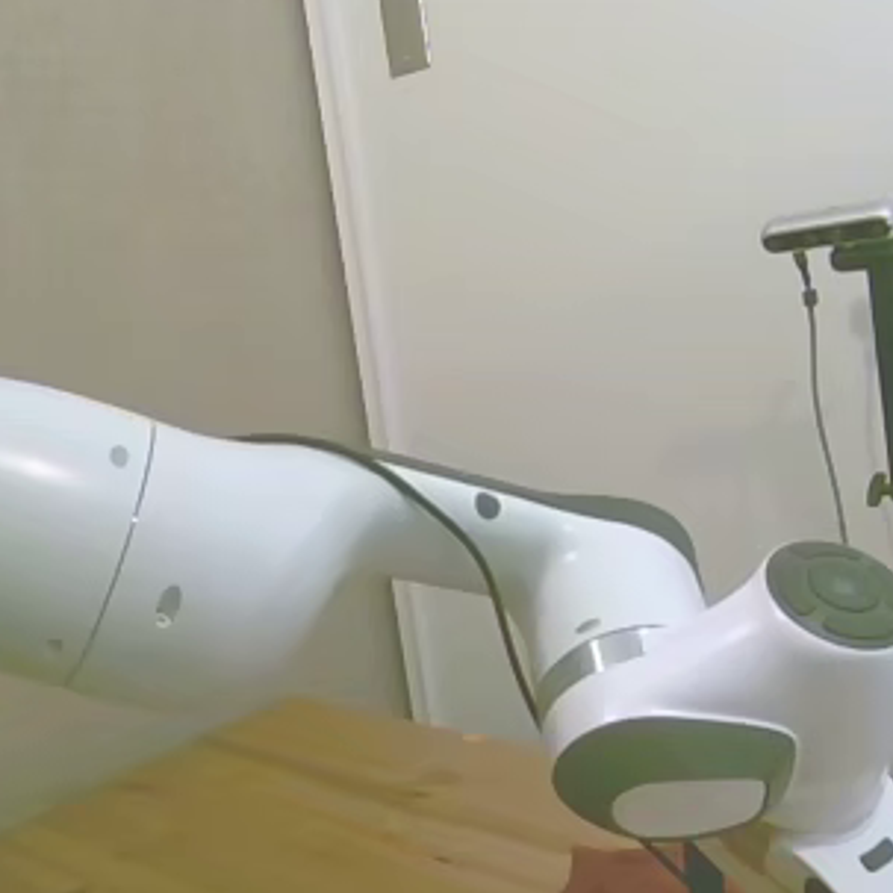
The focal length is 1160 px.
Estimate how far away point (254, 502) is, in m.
0.426
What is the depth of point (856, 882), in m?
0.568
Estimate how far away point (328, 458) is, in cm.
50.0
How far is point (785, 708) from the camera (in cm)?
50.7
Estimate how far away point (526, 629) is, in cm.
58.8
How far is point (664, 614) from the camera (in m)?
0.546
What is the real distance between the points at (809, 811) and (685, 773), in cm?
9.9
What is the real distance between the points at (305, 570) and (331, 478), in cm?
6.3
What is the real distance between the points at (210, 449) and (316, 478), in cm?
5.2
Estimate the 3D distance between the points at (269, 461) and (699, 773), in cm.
22.6
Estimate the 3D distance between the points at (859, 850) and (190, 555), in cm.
37.0
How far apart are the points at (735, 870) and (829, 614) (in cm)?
24.3
